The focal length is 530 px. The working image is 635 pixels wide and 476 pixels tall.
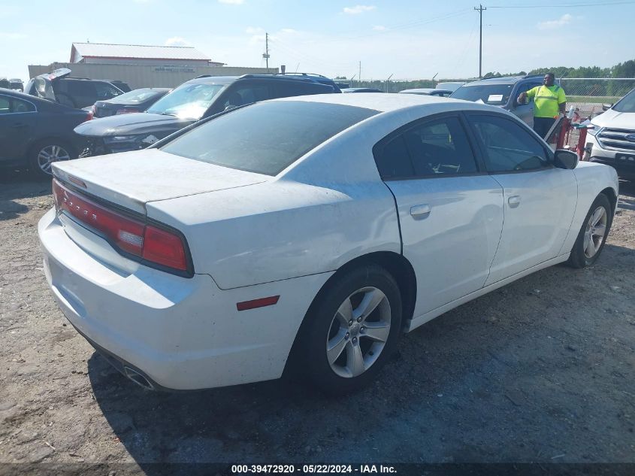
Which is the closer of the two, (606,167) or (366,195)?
(366,195)

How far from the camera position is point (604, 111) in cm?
1012

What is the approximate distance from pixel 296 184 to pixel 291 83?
6.04 m

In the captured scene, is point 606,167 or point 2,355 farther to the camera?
point 606,167

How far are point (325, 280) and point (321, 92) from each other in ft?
21.5

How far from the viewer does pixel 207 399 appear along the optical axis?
2959 millimetres

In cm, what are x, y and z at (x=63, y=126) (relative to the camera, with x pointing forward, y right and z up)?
(889, -426, 187)

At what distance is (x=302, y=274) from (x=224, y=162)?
0.98 m

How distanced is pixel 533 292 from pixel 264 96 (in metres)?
5.10

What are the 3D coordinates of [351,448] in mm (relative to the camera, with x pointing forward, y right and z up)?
(2602, 166, -1033)

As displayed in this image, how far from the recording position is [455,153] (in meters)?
3.51

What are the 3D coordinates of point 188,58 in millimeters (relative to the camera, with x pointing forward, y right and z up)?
(48375, -11731, 16395)

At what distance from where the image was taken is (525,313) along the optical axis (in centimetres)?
417

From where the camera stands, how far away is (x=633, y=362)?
11.5 ft

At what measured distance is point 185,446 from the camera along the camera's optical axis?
101 inches

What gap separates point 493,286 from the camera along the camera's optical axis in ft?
12.6

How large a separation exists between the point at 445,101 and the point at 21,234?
4.77 meters

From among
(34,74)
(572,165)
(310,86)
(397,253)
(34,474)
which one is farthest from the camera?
(34,74)

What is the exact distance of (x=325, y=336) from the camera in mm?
2688

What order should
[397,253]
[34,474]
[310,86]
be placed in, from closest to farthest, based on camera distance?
[34,474] < [397,253] < [310,86]

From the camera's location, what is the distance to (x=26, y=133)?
28.1 feet

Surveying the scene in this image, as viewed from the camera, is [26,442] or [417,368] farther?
[417,368]

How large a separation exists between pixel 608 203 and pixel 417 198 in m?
3.02
